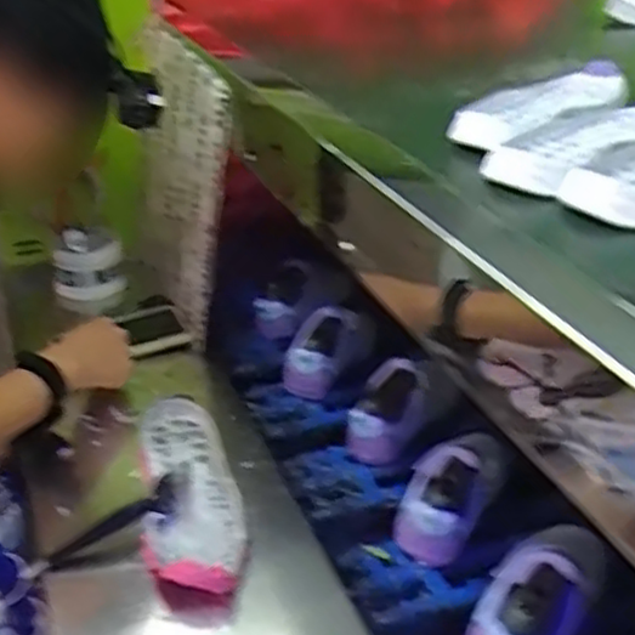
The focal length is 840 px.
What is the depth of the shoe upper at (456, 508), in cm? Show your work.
Edge pixels: (487, 433), (409, 555)
Actual span ≈ 13.7 cm
Span in pixels = √((487 − 409)² + (555 − 433)²) = 145 px
Distance from the camera = focal length × actual span / span in pixels = 840 × 13.7 / 145 = 79.4 cm
